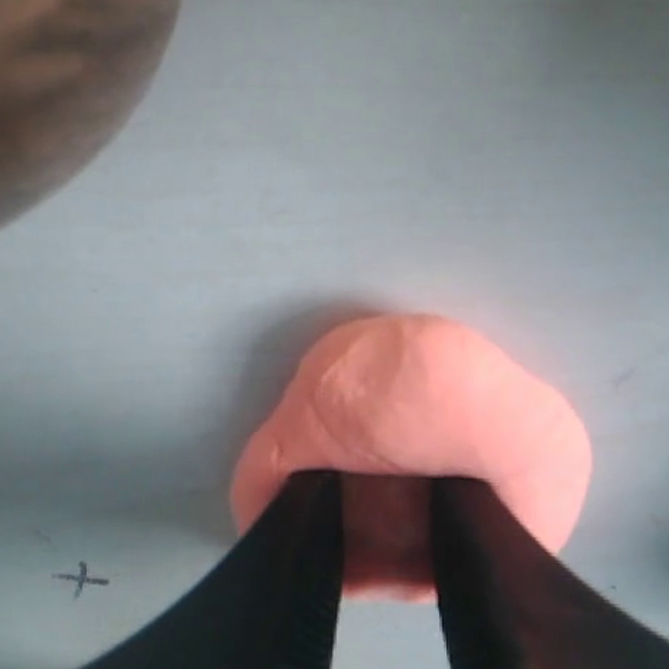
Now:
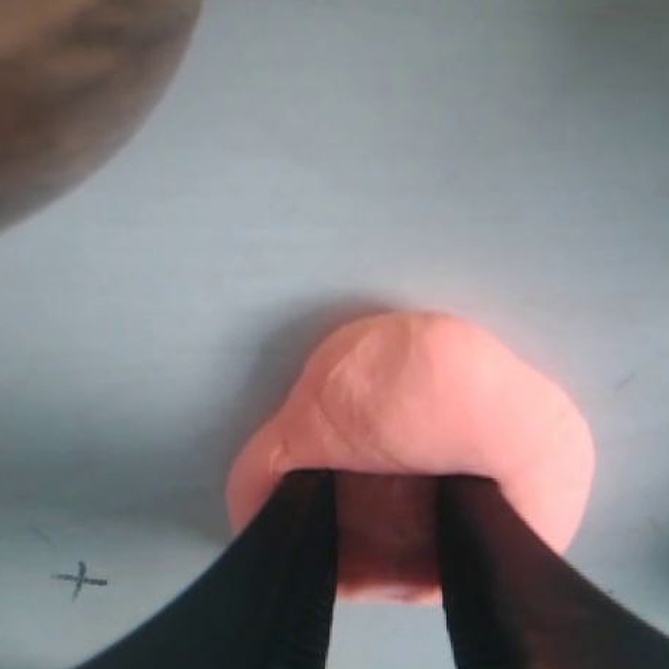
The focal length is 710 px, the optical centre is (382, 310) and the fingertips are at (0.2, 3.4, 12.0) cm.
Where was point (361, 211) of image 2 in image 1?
[350, 205]
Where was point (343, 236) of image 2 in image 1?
[331, 231]
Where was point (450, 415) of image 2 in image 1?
[445, 419]
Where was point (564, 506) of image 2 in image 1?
[559, 507]
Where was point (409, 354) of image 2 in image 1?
[403, 359]
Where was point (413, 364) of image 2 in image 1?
[407, 369]
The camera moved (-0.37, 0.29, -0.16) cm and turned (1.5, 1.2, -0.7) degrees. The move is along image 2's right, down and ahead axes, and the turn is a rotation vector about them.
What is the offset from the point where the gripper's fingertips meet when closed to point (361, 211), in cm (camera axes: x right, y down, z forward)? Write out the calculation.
Match in image 1: (350, 205)
Lens distortion: small
With the camera's turn undone = (350, 205) rotated by (-1.5, -1.2, 0.7) degrees = (336, 223)
Disparity in x = 336 - 361 = -25 px
Pixels from centre = 336 - 382 = -46 px
Depth = (focal length * move right - pixels from centre * move ahead) / disparity = (710 * (-0.37) - (-46) * (-0.16)) / (-25) = (-262.7 - 7.36) / (-25) = -270.06 / (-25) = 10.8 cm
Right of the camera = (x - centre x) * depth / focal length = (361 - 382) * 10.8 / 710 = -0.3 cm
Down from the camera = (y - centre y) * depth / focal length = (211 - 310) * 10.8 / 710 = -1.5 cm
From the fingertips = (right, down, depth) - fingertips = (-0.3, -1.5, 10.8) - (0.2, 3.4, 12.0) = (-0.5, -4.9, -1.2) cm
Between the fingers? no
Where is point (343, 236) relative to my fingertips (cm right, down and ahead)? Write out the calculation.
Match in image 1: (331, 231)
Lens distortion: small
With the camera's turn undone = (331, 231) rotated by (-1.5, -1.2, 0.7) degrees = (317, 249)
Disparity in x = 317 - 343 = -26 px
Pixels from centre = 317 - 382 = -65 px
Depth = (focal length * move right - pixels from centre * move ahead) / disparity = (710 * (-0.37) - (-65) * (-0.16)) / (-26) = (-262.7 - 10.4) / (-26) = -273.1 / (-26) = 10.5 cm
Right of the camera = (x - centre x) * depth / focal length = (343 - 382) * 10.5 / 710 = -0.6 cm
Down from the camera = (y - centre y) * depth / focal length = (236 - 310) * 10.5 / 710 = -1.1 cm
From the fingertips = (right, down, depth) - fingertips = (-0.6, -1.1, 10.5) - (0.2, 3.4, 12.0) = (-0.8, -4.5, -1.5) cm
Between the fingers? no
